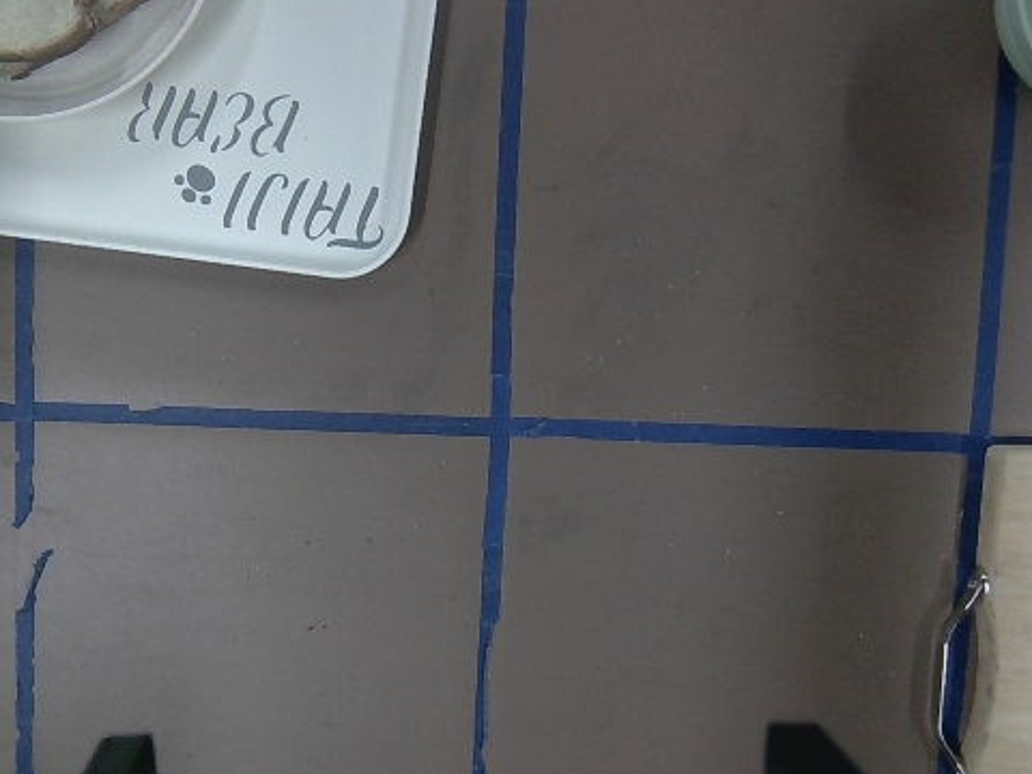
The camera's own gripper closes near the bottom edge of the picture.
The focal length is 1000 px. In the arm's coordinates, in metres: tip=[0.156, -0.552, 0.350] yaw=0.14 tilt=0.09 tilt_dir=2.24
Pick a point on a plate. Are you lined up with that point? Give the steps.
Plate: pixel (134, 46)
Going straight down, the gripper lands at: (439, 482)
Offset right in the image ~ -0.148 m
Offset up in the image ~ 0.222 m
Image right, in the arm's axes = (cos(yaw), sin(yaw)) = (cos(0.14), sin(0.14)) = (0.990, 0.140)
Image up, in the arm's axes = (-sin(yaw), cos(yaw)) = (-0.140, 0.990)
Move = offset right * image right + offset up * image up = -0.148 * (0.990, 0.140) + 0.222 * (-0.140, 0.990) = (-0.178, 0.199) m
Target = tip + move = (0.156, -0.552) + (-0.178, 0.199) = (-0.022, -0.353) m
Length of the move = sqrt((-0.178)**2 + 0.199**2) = 0.267 m
Lined up (within 0.02 m)? 0.267 >= 0.02, so no
